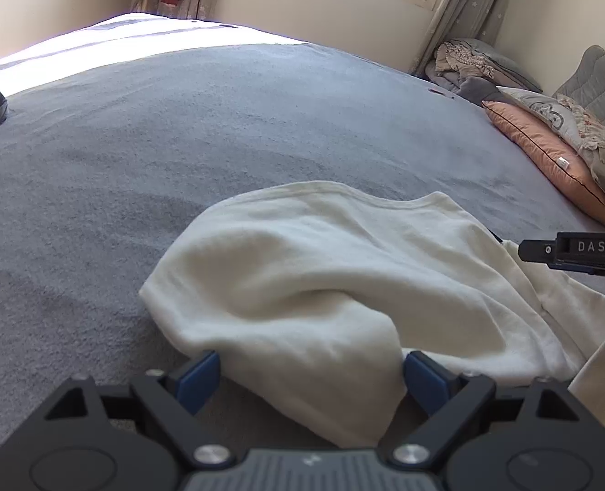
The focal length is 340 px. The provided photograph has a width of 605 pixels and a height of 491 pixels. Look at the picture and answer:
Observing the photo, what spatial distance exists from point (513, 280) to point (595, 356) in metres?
0.117

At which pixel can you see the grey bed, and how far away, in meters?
(177, 145), 0.350 meters

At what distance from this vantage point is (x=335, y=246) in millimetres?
213

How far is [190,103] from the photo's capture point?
0.452 m

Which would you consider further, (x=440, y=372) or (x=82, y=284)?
(x=82, y=284)

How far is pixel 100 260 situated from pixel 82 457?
0.193m

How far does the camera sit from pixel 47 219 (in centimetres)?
22.3

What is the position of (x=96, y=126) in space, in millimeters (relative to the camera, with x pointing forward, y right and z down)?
(353, -258, -155)

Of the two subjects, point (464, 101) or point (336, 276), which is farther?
point (464, 101)

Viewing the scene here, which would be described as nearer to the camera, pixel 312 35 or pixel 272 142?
pixel 272 142

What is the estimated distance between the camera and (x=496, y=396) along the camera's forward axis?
0.080 metres

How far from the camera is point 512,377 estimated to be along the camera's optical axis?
0.562ft

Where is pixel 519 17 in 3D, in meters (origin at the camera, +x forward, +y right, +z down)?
(1.598, 1.468, -1.636)

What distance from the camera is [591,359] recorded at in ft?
0.630

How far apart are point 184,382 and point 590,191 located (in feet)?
2.943

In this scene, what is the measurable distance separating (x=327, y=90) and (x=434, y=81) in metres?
1.556

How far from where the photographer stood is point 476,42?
170.6 cm

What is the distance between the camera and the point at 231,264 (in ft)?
0.618
